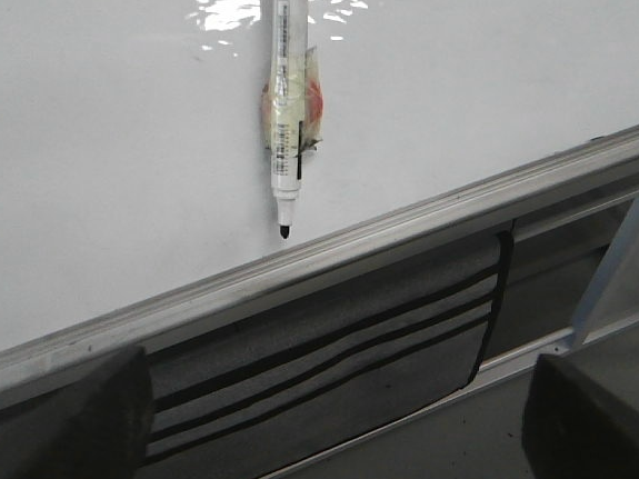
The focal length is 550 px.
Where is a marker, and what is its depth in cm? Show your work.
Location: (288, 77)
Opposite edges: (270, 113), (305, 114)
Apparent size = sqrt((305 - 270)^2 + (114 - 113)^2) = 35 px
Actual size ≈ 1.6 cm
Depth = focal length * actual size / apparent size = 550 * 1.6 / 35 = 25.1 cm
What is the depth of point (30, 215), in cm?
25.1
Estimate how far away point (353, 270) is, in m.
0.32
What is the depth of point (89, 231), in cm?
26.0
